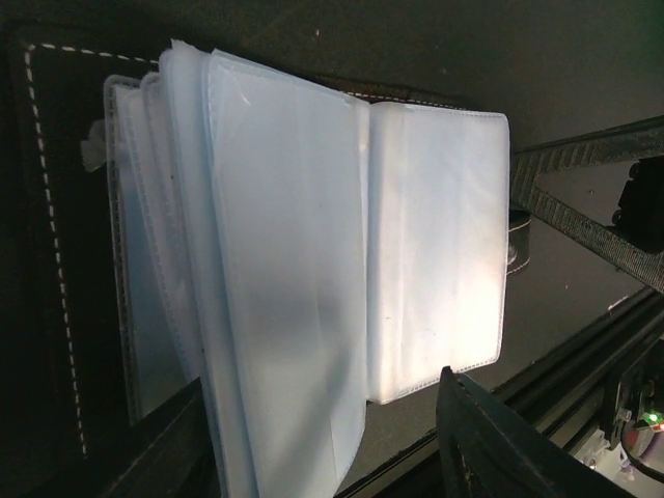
What depth does the camera see the spot at [21, 87] at?
a: 4 in b: 3 in
Answer: b
What depth does the camera see the spot at [228, 432] at?
a: 3 in b: 1 in c: 2 in d: 6 in
Answer: a
What depth does the camera see the spot at [352, 106] at?
a: 4 in b: 7 in
Answer: a
What depth does the camera see the spot at [30, 26] at in inches?
Answer: 3 in
What depth does the camera see the spot at [502, 277] at?
a: 16 in b: 4 in c: 6 in d: 10 in
Answer: c
What depth does the camera see the spot at [643, 455] at?
a: 10 in b: 16 in
Answer: b
Tell me how far into the scene the spot at [22, 265] sits, measured from the camera. In inches, please.
Answer: 3 in
Checking: how far is the spot at [228, 432] from the spot at [22, 265]?
a: 2 in b: 1 in
Answer: a
